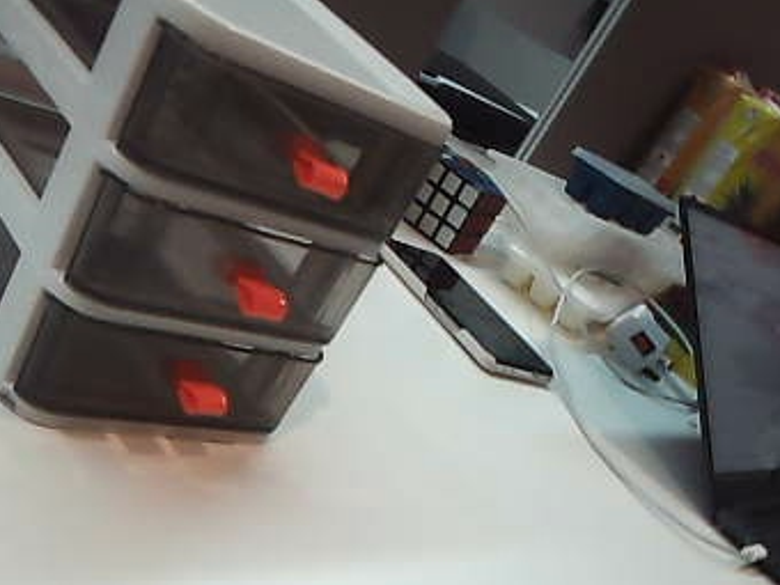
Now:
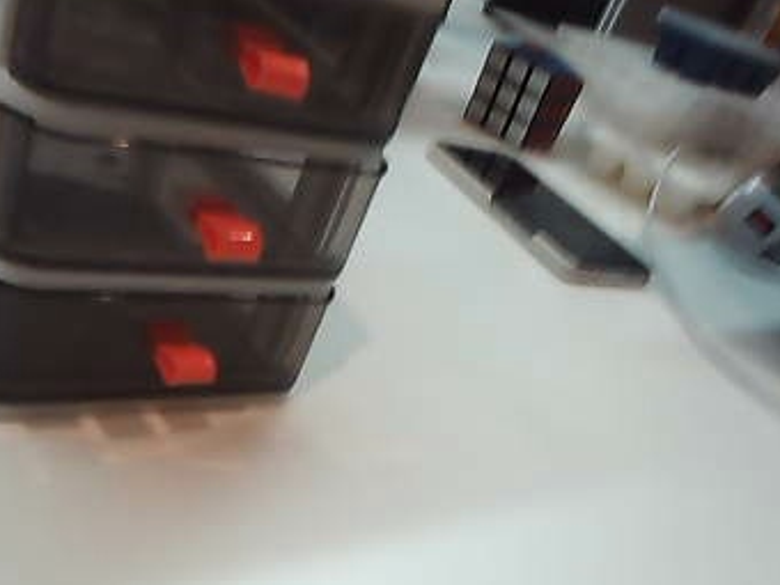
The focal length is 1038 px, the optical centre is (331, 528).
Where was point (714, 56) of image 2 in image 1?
[616, 195]
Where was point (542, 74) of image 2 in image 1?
[472, 190]
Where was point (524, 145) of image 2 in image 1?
[450, 249]
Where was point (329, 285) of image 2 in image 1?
[319, 349]
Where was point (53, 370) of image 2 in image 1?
[92, 389]
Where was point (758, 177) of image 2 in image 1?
[644, 305]
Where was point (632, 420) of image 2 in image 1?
[536, 495]
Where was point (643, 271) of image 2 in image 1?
[547, 372]
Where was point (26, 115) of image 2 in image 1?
[123, 181]
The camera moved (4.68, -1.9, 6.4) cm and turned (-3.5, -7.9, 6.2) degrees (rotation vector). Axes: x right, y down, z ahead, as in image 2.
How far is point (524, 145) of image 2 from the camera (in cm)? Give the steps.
Match in image 1: (450, 249)
Lens distortion: small
Corrected for the turn = (450, 249) rotated by (3.5, 7.9, -6.2) degrees = (566, 152)
Disparity in x = 566 − 524 = 42 px
Pixels from centre = 566 − 331 = 235 px
Depth = (focal length × move right − pixels from centre × move ahead) / disparity = (1038 × 4.68 − 235 × 6.4) / 42 = (4857.84 − 1504) / 42 = 3353.84 / 42 = 79.9 cm
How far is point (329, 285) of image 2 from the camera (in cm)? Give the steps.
Match in image 1: (319, 349)
Lens distortion: small
Corrected for the turn = (319, 349) rotated by (3.5, 7.9, -6.2) degrees = (440, 276)
Disparity in x = 440 − 329 = 111 px
Pixels from centre = 440 − 331 = 109 px
Depth = (focal length × move right − pixels from centre × move ahead) / disparity = (1038 × 4.68 − 109 × 6.4) / 111 = (4857.84 − 697.6) / 111 = 4160.24 / 111 = 37.5 cm
